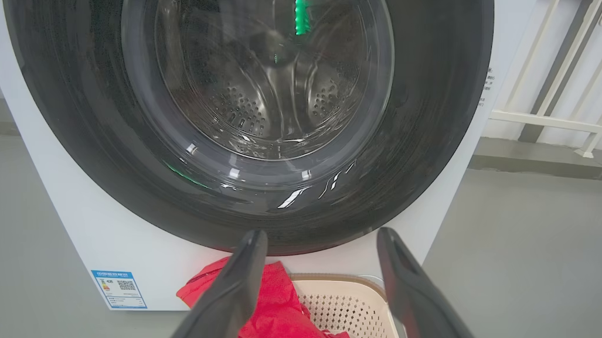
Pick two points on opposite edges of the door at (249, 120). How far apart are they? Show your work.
Physical span ≈ 46.8 cm
Edge pixels: (44, 120), (470, 120)
Span in pixels = 470 - 44 = 426 px
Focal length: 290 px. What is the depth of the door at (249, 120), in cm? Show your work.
Distance from the camera = focal length · physical span / span in pixels = 290 · 46.8 / 426 = 31.9 cm
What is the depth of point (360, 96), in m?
0.359
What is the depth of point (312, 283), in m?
0.499
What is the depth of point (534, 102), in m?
1.294
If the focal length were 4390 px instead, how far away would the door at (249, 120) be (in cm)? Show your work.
Distance from the camera = focal length · physical span / span in pixels = 4390 · 46.8 / 426 = 482.3 cm
